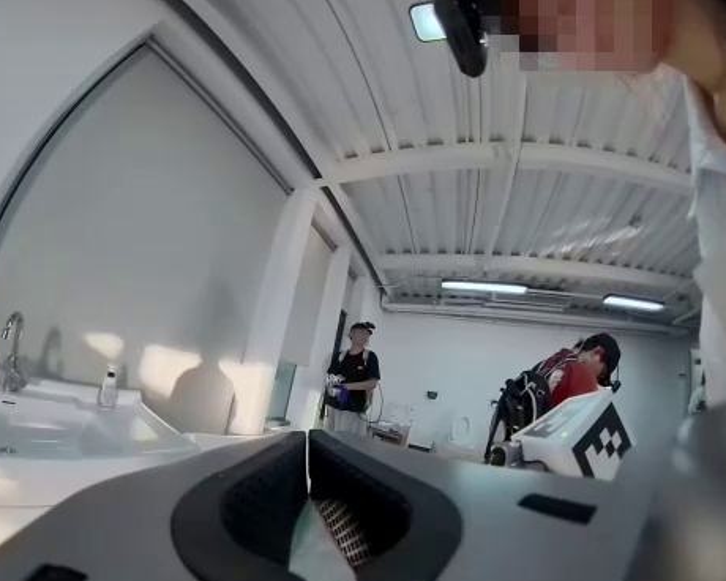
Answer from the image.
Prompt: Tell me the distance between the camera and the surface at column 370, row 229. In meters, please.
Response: I'd estimate 2.92 m.

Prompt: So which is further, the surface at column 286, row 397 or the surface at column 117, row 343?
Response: The surface at column 286, row 397 is further away.

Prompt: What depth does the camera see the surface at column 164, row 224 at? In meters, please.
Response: Roughly 0.88 m from the viewpoint.

